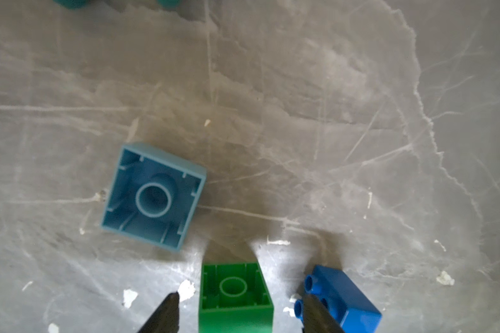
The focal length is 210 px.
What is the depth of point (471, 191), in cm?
12.7
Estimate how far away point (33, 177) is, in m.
0.10
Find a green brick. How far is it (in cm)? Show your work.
Position in the image: (237, 308)
Opposite edges: (199, 306), (273, 306)
Apparent size = 273 - 199 = 74 px
True size ≈ 3.2 cm
Distance = focal length · true size / apparent size = 210 · 3.2 / 74 = 9.1 cm
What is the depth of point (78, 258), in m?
0.11
